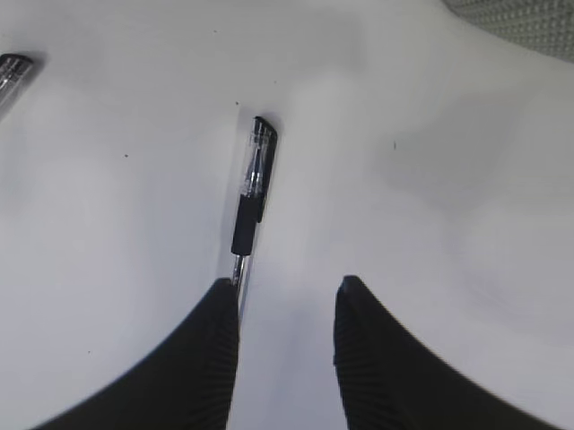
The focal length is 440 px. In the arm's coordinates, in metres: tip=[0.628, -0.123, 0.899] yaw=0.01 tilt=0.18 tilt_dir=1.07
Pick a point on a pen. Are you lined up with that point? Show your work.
Pen: at (262, 147)
Where the gripper would land: (263, 196)
Error right in the picture ~ -0.001 m
Error up in the picture ~ 0.024 m
Picture right, in the arm's axes = (cos(yaw), sin(yaw)) = (cos(0.01), sin(0.01)) = (1.000, 0.010)
Picture up, in the arm's axes = (-sin(yaw), cos(yaw)) = (-0.010, 1.000)
Move = error right * picture right + error up * picture up = -0.001 * (1.000, 0.010) + 0.024 * (-0.010, 1.000) = (-0.001, 0.024) m
Target = tip + move = (0.628, -0.123) + (-0.001, 0.024) = (0.627, -0.099) m
Length of the move = sqrt((-0.001)**2 + 0.024**2) = 0.024 m
Lined up (within 0.02 m)? 0.024 >= 0.02, so no
